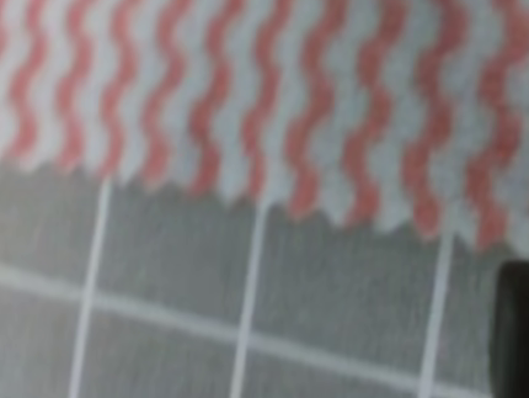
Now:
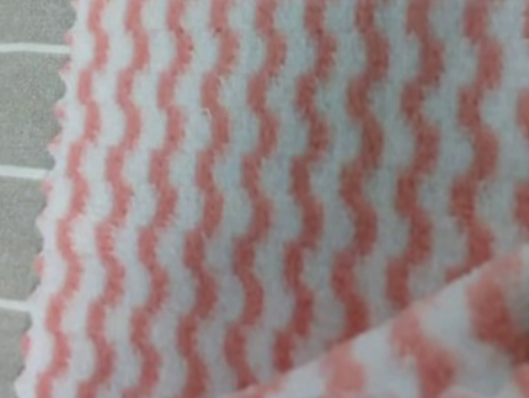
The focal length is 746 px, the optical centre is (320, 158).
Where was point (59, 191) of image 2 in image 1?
out of view
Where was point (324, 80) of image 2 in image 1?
out of view
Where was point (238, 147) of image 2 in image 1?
out of view
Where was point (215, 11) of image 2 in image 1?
out of view
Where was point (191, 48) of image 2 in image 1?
out of view
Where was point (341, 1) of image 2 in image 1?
out of view
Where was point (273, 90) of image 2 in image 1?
out of view
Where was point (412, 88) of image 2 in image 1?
out of view
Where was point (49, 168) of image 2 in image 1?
out of view
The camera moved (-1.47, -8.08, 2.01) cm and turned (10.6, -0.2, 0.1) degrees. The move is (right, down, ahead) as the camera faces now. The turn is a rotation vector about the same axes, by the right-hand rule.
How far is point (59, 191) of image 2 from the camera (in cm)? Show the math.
Match in image 1: out of view, so can't triangulate
Depth ≈ 21.9 cm
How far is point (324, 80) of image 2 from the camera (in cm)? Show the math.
Match in image 1: out of view, so can't triangulate
Depth ≈ 19.5 cm
